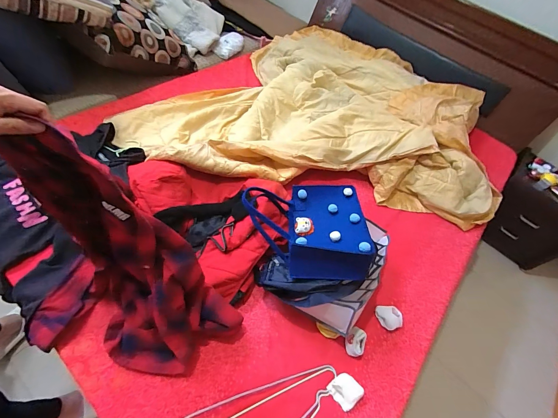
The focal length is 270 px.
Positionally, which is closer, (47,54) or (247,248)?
(247,248)

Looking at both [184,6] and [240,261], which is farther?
[184,6]

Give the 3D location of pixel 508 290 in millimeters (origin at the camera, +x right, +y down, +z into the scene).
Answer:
(1303, 462, 1557)

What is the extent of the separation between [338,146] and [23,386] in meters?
1.519

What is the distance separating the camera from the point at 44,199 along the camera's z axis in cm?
53.7

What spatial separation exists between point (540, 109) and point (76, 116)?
226.8 centimetres

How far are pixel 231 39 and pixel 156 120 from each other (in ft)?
3.117

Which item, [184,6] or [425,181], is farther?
[184,6]

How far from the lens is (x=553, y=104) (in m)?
1.461

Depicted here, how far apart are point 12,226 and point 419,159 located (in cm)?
142.3

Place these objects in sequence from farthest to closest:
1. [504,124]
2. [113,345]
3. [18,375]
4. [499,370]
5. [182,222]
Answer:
[504,124]
[499,370]
[18,375]
[182,222]
[113,345]

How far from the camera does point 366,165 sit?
3.704ft

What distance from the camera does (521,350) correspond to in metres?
1.340

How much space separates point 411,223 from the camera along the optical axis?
44.29 inches

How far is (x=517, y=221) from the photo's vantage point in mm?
1569

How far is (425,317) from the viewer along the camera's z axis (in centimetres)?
88.3

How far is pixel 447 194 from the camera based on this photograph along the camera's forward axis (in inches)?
45.25

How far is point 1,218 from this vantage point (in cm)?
79.4

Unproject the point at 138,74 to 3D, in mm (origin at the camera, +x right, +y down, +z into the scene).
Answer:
(-705, -675, 1373)

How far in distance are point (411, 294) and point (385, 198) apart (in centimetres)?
38.8

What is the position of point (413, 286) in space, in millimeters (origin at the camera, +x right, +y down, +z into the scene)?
(466, 269, 948)

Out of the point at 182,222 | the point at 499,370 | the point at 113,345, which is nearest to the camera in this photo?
the point at 113,345

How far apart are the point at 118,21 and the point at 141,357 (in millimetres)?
1307
